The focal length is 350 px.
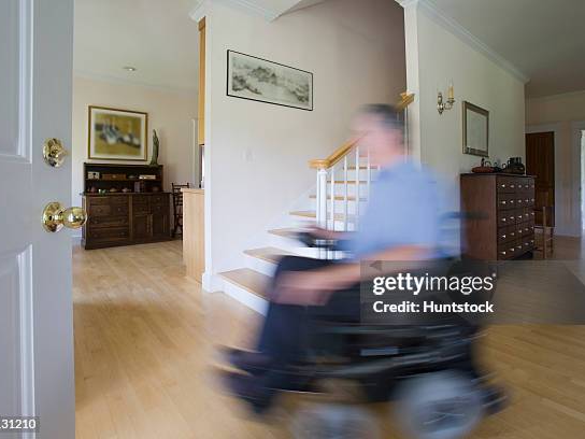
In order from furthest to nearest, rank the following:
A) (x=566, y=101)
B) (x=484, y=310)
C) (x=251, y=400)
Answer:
1. (x=566, y=101)
2. (x=484, y=310)
3. (x=251, y=400)

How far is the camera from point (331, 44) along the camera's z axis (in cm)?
419

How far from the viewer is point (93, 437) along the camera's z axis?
1.34 metres

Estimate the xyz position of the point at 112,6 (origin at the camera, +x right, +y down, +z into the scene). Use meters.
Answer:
(-1.97, -2.33, 3.85)

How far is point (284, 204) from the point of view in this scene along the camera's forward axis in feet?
12.4

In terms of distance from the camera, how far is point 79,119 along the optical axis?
5.73 m

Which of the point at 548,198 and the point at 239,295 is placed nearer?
the point at 239,295

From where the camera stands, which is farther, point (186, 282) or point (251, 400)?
point (186, 282)

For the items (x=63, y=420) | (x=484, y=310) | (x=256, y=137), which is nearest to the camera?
(x=63, y=420)

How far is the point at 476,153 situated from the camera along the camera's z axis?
4251 mm

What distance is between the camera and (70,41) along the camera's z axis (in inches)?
31.5

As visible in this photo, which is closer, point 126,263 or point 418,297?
point 418,297

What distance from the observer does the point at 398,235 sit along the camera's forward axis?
1.23 meters

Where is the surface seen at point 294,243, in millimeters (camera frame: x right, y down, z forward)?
(17, 224, 3198)

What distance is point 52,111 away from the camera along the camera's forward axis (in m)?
0.75

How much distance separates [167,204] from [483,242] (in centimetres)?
512

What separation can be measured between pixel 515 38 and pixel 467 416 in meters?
4.75

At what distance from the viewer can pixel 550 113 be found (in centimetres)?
693

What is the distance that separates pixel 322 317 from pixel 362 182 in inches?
104

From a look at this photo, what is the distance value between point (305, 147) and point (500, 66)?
3346 mm

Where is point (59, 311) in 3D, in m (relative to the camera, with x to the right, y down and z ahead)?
(-0.51, 0.20, 0.77)

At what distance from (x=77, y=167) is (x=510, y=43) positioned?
6642mm

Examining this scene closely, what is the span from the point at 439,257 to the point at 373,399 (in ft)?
1.72
